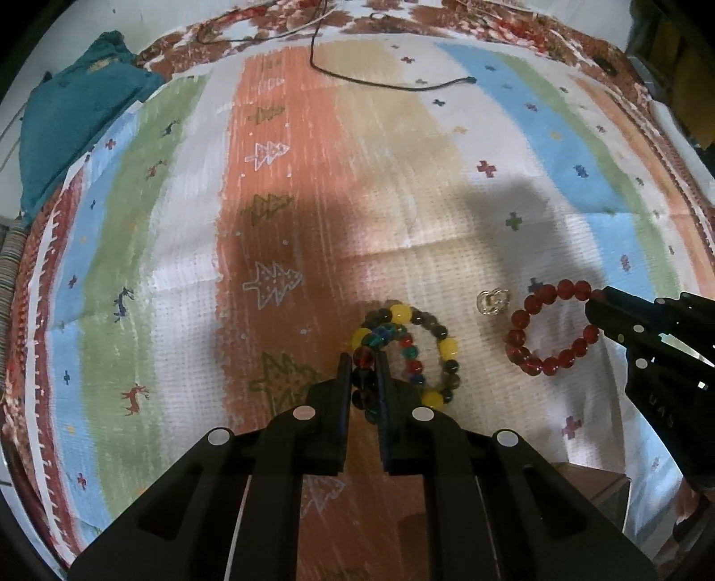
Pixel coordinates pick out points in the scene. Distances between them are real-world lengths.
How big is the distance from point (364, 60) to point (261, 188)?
0.261 m

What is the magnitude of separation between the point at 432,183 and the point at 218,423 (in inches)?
9.34

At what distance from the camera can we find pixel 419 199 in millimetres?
201

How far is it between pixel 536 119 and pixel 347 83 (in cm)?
24.2

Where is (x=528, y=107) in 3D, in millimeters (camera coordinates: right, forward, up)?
(224, 255, 251)

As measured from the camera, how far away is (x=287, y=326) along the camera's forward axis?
0.170 m

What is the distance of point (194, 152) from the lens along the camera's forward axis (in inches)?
8.78

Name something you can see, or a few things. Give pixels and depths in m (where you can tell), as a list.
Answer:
- cloth [379, 215]: 0.197 m
- teal fabric [71, 121]

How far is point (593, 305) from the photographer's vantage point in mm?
126

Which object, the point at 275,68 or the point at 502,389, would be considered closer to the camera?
the point at 502,389

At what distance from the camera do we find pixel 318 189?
204mm

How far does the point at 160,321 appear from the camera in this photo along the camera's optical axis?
167 millimetres

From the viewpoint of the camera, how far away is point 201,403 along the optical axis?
5.90 inches

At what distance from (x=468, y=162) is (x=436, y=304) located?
13.8cm

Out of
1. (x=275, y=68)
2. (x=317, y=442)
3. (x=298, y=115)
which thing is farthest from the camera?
(x=275, y=68)

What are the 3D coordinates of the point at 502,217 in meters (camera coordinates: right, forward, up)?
(0.114, 0.196, 0.063)

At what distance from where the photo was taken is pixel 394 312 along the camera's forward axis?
168mm

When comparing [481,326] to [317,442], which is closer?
[317,442]
